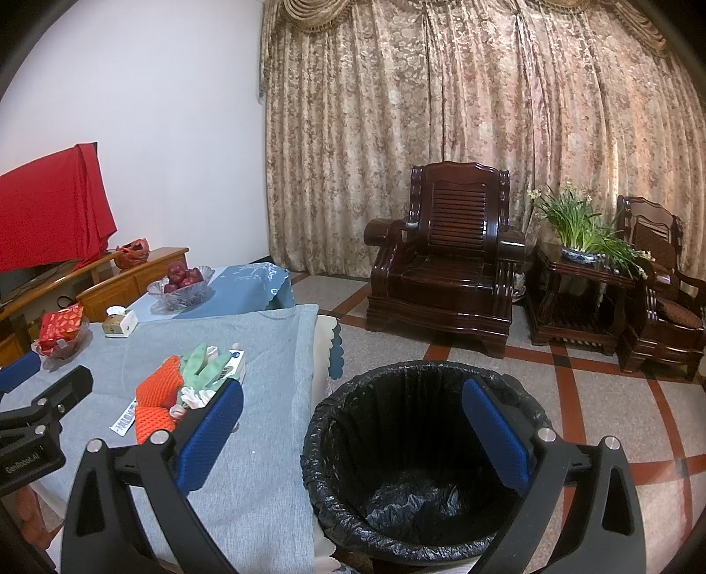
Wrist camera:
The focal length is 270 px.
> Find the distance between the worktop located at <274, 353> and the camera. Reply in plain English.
54 centimetres or so.
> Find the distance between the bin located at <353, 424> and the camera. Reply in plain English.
40 centimetres or so.
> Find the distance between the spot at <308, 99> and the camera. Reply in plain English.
200 centimetres or so.
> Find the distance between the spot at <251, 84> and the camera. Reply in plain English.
198 centimetres or so.
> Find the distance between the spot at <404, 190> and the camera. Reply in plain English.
197 centimetres or so.
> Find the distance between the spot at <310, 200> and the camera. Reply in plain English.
238 centimetres or so.
